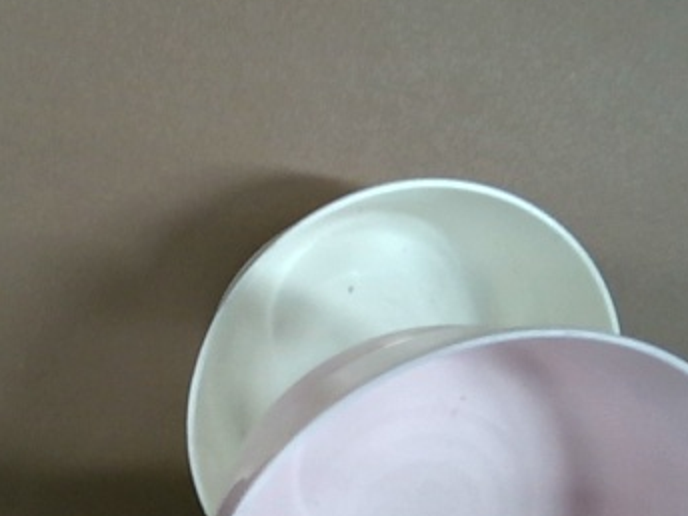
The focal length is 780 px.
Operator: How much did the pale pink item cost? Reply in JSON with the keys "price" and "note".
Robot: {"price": null, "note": "can't tell the price from the photo"}
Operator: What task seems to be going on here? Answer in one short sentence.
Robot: It looks like one bowl is being stacked into another.
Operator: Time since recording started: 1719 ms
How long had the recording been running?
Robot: 1719 ms
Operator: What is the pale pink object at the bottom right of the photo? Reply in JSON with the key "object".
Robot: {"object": "bowl"}
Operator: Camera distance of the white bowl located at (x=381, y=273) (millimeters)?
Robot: 221
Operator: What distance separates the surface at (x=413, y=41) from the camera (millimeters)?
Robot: 227
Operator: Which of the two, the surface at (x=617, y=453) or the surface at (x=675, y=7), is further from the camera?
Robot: surface at (x=675, y=7)
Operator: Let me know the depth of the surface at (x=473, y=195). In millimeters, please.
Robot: 193
